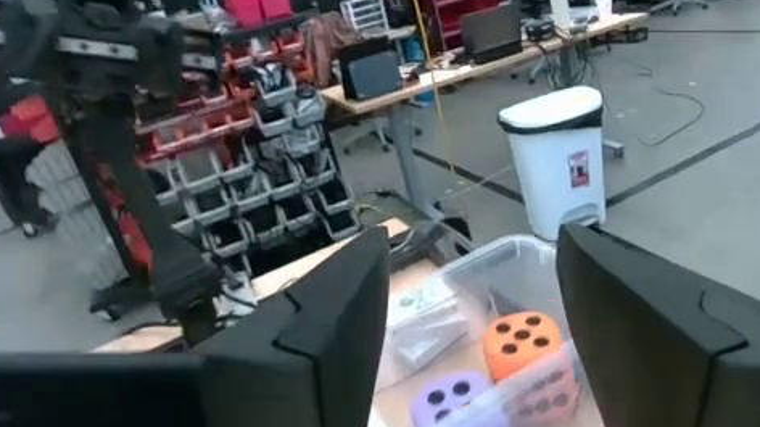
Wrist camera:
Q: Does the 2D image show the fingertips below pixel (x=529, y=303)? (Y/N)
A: N
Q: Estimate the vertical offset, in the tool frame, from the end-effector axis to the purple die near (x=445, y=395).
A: 13.4 in down
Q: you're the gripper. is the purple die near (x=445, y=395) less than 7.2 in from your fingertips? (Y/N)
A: N
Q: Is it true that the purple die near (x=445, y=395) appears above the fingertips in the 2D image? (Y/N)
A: N
